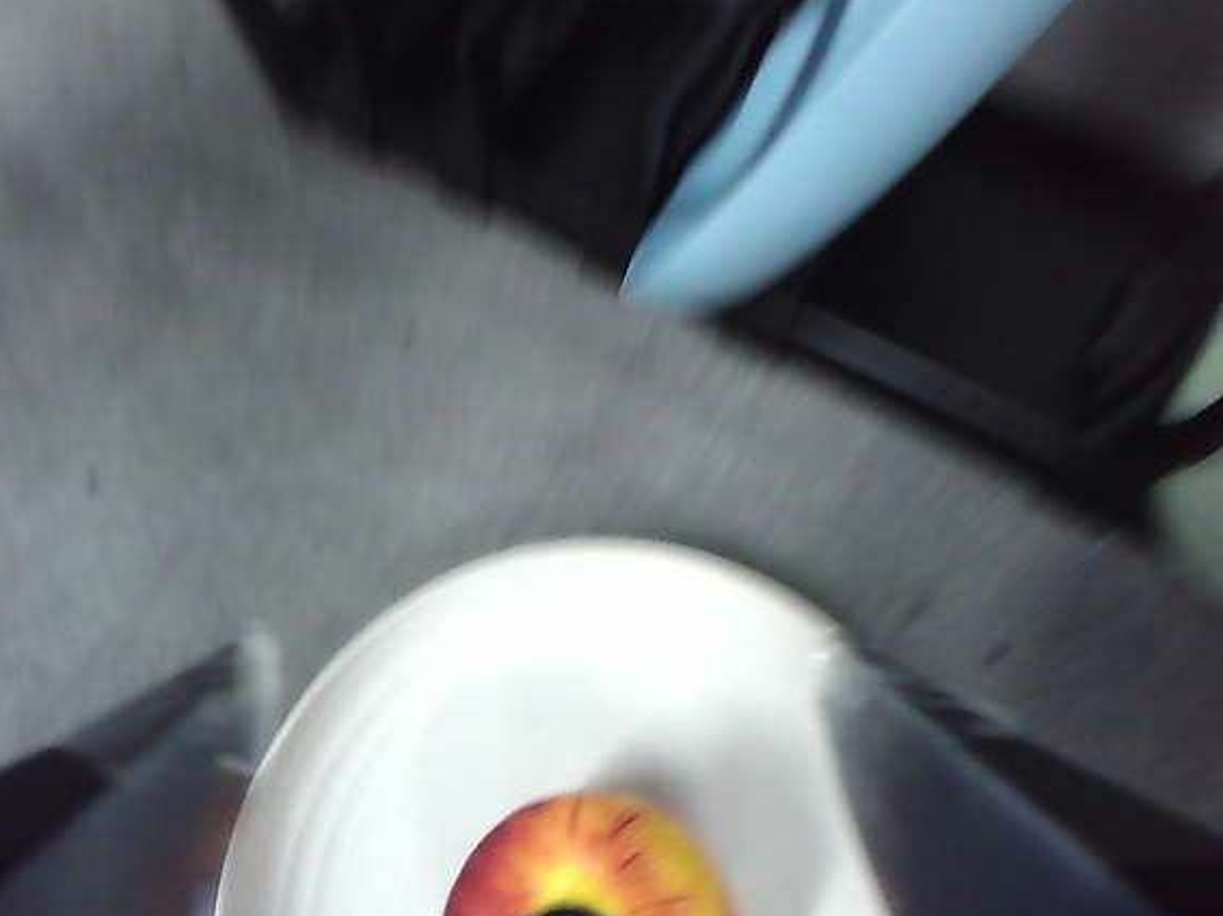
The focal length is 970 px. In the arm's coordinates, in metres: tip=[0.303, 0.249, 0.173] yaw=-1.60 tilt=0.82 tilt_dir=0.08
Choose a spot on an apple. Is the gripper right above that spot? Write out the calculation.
Apple: at (586, 897)
Where the gripper would land: (606, 802)
Error right in the image: about -0.002 m
Error up in the image: about -0.027 m
Image right, in the arm's axes = (cos(yaw), sin(yaw)) = (cos(-1.60), sin(-1.60)) = (-0.029, -1.000)
Image up, in the arm's axes = (-sin(yaw), cos(yaw)) = (1.000, -0.029)
Move = error right * image right + error up * image up = -0.002 * (-0.029, -1.000) + (-0.027) * (1.000, -0.029) = (-0.027, 0.003) m
Target = tip + move = (0.303, 0.249) + (-0.027, 0.003) = (0.276, 0.252) m
Length of the move = sqrt((-0.027)^2 + 0.003^2) = 0.027 m
Lined up (within 0.02 m)? 0.027 >= 0.02, so no
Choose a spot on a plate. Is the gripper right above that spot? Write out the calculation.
Plate: at (405, 778)
Where the gripper would land: (606, 802)
Error right in the image: about -0.059 m
Error up in the image: about 0.006 m
Image right, in the arm's axes = (cos(yaw), sin(yaw)) = (cos(-1.60), sin(-1.60)) = (-0.029, -1.000)
Image up, in the arm's axes = (-sin(yaw), cos(yaw)) = (1.000, -0.029)
Move = error right * image right + error up * image up = -0.059 * (-0.029, -1.000) + 0.006 * (1.000, -0.029) = (0.008, 0.059) m
Target = tip + move = (0.303, 0.249) + (0.008, 0.059) = (0.311, 0.308) m
Length of the move = sqrt(0.008^2 + 0.059^2) = 0.060 m
Lined up (within 0.02 m)? 0.060 >= 0.02, so no
